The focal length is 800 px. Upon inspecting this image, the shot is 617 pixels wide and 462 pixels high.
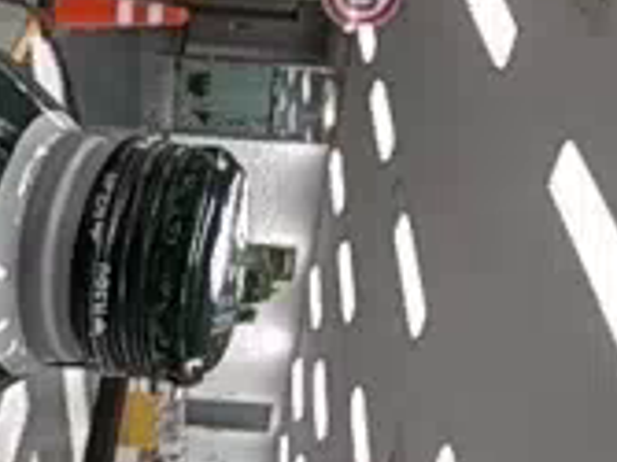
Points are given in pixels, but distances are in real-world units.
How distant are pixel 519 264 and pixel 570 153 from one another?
34.12 inches

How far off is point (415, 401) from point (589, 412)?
288.5 cm

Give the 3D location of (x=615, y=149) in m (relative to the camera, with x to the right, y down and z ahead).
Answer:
(1.337, -0.363, 3.684)

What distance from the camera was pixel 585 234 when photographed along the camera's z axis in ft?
12.725

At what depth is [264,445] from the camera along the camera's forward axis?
12.056 metres

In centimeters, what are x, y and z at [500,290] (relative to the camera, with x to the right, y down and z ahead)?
(113.0, 35.1, 495.9)

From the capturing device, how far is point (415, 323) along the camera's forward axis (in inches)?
261.07

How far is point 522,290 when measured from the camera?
15.177ft

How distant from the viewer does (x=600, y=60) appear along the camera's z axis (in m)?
3.892

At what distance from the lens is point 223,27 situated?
426.40 inches

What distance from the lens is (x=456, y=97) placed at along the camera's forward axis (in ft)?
19.939

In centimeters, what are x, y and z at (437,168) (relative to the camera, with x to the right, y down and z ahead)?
(99.6, -50.1, 646.0)

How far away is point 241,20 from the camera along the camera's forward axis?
35.493 ft

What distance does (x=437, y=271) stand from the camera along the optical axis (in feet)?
20.541
